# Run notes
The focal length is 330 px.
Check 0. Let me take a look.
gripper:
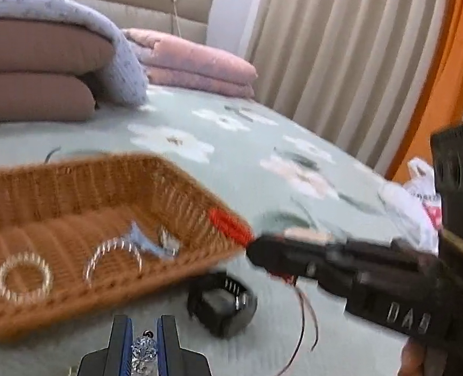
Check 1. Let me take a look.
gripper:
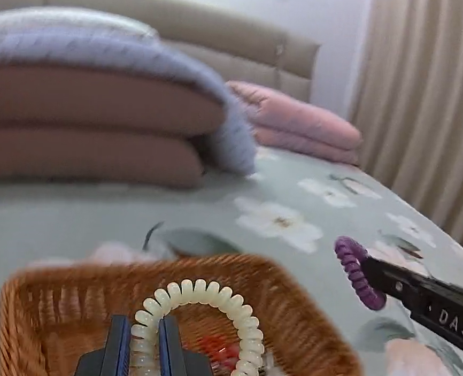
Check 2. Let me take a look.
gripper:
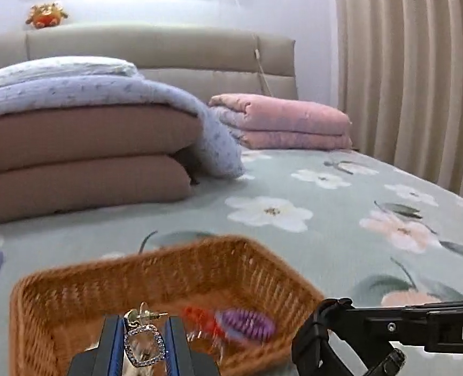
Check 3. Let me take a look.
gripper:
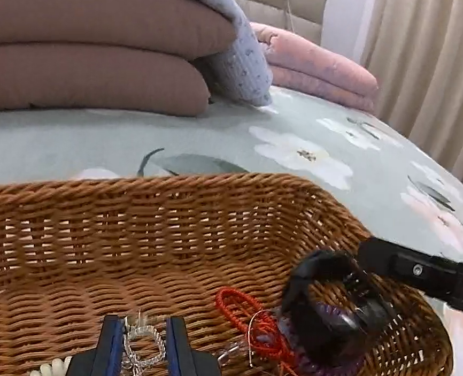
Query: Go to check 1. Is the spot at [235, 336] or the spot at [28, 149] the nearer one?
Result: spot at [235, 336]
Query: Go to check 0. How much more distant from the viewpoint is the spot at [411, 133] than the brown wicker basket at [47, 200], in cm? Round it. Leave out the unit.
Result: 132
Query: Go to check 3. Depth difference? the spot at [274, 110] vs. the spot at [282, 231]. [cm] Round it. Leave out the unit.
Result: 53
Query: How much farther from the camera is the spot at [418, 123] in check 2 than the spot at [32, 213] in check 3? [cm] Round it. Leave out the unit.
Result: 157
